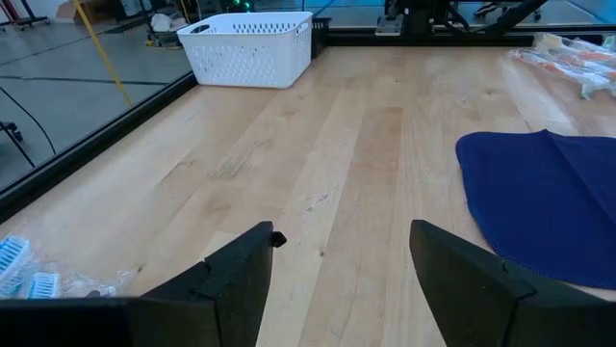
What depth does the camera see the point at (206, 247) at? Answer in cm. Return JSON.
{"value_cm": 24.9}

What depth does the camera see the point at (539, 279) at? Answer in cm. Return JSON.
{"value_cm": 6.5}

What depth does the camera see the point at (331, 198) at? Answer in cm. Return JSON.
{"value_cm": 28.4}

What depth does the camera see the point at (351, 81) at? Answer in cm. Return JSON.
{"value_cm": 49.7}

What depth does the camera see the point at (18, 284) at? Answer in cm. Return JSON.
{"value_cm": 22.4}

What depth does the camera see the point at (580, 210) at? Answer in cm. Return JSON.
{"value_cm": 24.8}

